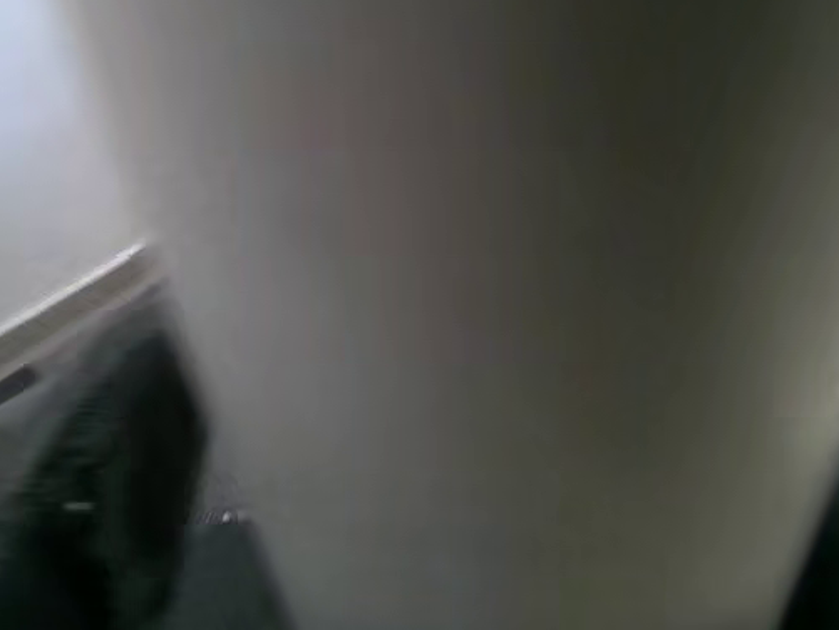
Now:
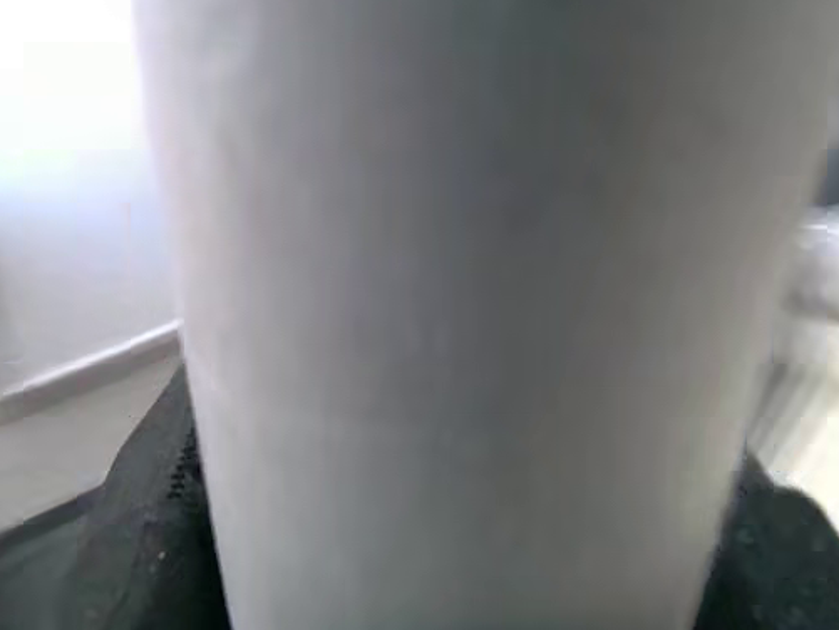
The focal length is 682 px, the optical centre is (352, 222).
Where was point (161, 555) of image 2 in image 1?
moved
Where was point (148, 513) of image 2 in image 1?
moved
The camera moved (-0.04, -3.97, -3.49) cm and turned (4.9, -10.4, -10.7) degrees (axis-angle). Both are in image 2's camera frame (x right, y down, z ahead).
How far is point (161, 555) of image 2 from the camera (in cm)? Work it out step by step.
Match in image 1: it moved, so can't triangulate
Depth ≈ 6.1 cm
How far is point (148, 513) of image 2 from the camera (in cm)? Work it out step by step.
Match in image 1: it moved, so can't triangulate
Depth ≈ 6.4 cm
